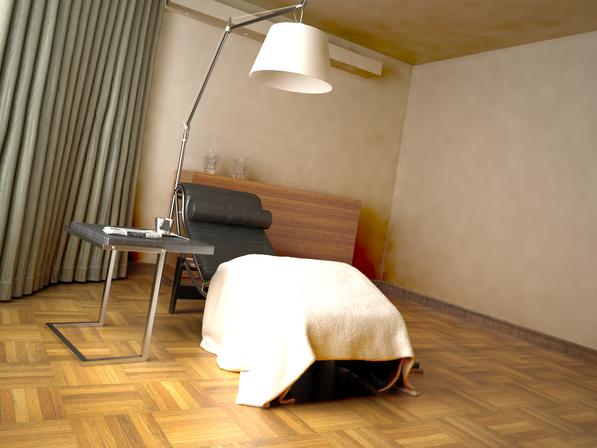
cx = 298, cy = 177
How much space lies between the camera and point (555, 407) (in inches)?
99.1

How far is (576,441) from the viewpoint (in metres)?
2.12

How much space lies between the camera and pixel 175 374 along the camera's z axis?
214 centimetres

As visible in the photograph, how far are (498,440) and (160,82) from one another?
3438 millimetres

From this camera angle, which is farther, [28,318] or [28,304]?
[28,304]

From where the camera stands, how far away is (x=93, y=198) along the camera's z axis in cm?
353

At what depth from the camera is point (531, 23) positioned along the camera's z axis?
406 cm

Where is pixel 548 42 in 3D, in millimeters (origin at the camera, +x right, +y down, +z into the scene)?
(2106, -1140, 4340)

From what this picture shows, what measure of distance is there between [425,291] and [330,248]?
44.3 inches

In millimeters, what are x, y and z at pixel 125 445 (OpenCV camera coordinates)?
(-510, 788, 1514)

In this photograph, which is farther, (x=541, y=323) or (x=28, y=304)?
(x=541, y=323)

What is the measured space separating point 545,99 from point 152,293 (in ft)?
11.7

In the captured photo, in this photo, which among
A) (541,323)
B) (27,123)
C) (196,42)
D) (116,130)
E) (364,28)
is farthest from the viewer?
(364,28)

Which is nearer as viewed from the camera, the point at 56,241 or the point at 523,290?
the point at 56,241

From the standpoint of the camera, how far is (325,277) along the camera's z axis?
7.84 ft

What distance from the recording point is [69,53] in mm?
3018

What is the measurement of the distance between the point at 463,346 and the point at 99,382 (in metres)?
2.46

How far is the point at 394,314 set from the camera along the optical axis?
7.59 feet

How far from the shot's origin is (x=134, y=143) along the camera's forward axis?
12.6ft

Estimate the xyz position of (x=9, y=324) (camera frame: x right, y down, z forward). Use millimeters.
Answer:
(-1364, 694, 2431)

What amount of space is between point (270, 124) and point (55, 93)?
2.16 metres

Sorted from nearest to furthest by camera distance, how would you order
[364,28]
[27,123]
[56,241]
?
[27,123] < [56,241] < [364,28]

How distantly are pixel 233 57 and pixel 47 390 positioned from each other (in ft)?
10.9
